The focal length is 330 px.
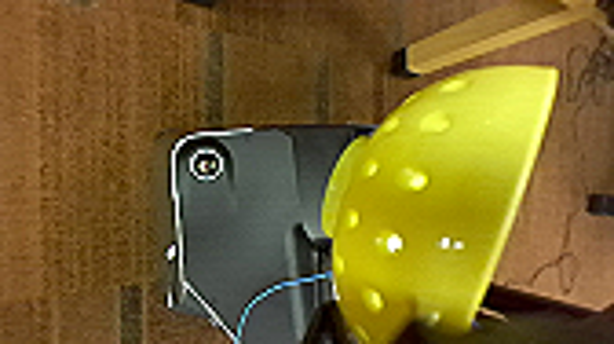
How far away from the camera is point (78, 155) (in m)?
0.725

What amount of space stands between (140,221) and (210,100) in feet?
1.112

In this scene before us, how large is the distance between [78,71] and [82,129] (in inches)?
5.00

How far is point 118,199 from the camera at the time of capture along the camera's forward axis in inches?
29.92

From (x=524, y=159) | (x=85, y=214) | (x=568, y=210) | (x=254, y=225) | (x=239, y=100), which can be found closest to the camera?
(x=524, y=159)

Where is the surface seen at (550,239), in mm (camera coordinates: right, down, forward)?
(1266, 352, 1723)

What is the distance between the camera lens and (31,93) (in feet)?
2.252

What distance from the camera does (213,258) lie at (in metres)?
0.557

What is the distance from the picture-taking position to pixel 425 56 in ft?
3.317

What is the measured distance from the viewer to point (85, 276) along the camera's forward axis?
2.412 ft

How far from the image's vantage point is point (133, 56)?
767mm

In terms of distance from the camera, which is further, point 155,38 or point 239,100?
point 239,100

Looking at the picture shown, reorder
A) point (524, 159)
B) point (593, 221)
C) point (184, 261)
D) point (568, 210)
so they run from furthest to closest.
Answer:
point (593, 221)
point (568, 210)
point (184, 261)
point (524, 159)

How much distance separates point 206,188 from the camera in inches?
22.21

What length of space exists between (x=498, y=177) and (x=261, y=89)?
87.9cm

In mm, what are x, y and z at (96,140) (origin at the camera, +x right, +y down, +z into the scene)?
(-468, -70, 739)

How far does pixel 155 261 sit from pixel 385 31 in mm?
987

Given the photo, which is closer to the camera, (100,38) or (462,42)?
(100,38)

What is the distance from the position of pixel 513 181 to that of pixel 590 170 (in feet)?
7.929

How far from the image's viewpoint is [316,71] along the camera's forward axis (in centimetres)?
99.3

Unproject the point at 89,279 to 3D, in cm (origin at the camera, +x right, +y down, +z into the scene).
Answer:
(-48.4, 24.0, 73.8)

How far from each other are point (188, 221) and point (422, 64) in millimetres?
841

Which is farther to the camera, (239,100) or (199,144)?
(239,100)
